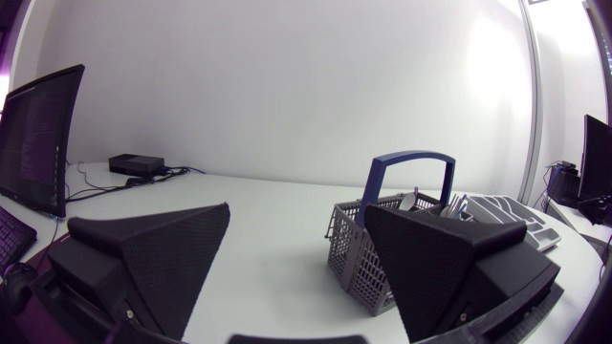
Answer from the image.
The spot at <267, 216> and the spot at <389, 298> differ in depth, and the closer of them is the spot at <389, 298>.
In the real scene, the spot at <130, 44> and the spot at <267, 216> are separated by 100.5 centimetres, point to point.
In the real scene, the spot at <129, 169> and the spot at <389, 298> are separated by 87.4 centimetres, point to point.
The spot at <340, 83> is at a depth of 75.0 centimetres.
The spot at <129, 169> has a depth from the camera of 64.1 centimetres.
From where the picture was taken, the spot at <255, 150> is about 79.5 centimetres away.
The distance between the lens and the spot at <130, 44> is 69.9 centimetres.
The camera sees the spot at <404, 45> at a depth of 71.5 centimetres.
